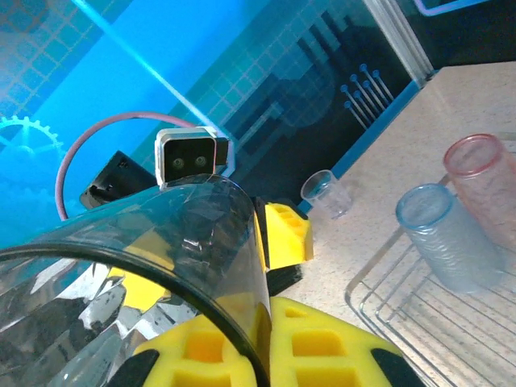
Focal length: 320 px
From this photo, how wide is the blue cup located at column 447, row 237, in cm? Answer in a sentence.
For the blue cup located at column 447, row 237, the width is 7.3cm.
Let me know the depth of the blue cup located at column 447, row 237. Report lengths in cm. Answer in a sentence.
The blue cup located at column 447, row 237 lies at roughly 35.2cm from the camera.
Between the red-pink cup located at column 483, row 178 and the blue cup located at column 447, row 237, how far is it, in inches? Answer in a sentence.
Going straight from the blue cup located at column 447, row 237 to the red-pink cup located at column 483, row 178 covers 3.1in.
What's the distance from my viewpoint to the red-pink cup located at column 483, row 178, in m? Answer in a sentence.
Relative to the camera, the red-pink cup located at column 483, row 178 sits at a depth of 0.351m.
